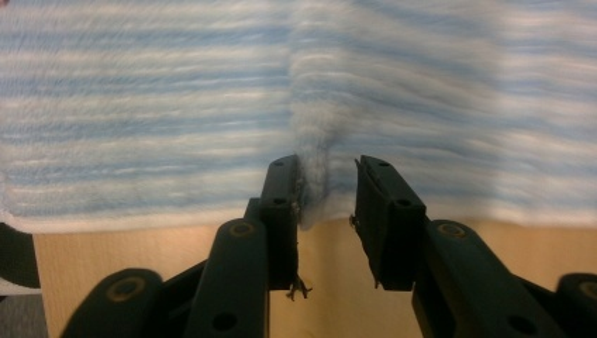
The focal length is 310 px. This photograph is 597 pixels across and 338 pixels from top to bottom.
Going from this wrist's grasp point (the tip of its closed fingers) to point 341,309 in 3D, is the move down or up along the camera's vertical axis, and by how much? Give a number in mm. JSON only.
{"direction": "down", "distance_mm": 66}

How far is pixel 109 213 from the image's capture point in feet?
0.432

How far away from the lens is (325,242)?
152 mm

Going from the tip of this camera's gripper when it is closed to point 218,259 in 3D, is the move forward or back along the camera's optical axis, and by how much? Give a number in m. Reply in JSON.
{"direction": "back", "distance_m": 0.052}

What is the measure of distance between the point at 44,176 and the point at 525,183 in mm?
216

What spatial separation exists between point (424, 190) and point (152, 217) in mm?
125

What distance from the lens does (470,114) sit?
14.1 centimetres

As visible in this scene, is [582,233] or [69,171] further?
[582,233]

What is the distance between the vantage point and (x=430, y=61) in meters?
0.134

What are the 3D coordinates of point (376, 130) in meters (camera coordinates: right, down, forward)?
(0.035, -0.017, 0.136)

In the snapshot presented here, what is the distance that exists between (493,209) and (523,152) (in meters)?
0.030

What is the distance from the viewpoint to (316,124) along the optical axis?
13.0 centimetres

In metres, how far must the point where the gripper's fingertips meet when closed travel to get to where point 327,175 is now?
0.025

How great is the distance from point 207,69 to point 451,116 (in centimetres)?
10.9

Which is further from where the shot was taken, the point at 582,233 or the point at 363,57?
the point at 582,233

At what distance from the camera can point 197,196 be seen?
0.133 meters

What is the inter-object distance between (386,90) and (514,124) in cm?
6.7

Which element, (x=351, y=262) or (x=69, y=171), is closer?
(x=69, y=171)

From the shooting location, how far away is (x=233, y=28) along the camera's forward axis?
0.395ft

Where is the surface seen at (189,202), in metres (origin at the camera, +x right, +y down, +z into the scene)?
(-0.047, 0.015, 0.134)

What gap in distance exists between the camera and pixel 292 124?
133 mm

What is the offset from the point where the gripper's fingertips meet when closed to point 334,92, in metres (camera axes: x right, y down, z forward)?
(0.006, -0.039, 0.016)

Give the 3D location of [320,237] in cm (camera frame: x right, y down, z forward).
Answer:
(1.1, 3.4, 15.1)

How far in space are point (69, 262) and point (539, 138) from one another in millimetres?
233

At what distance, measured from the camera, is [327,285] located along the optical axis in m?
0.155
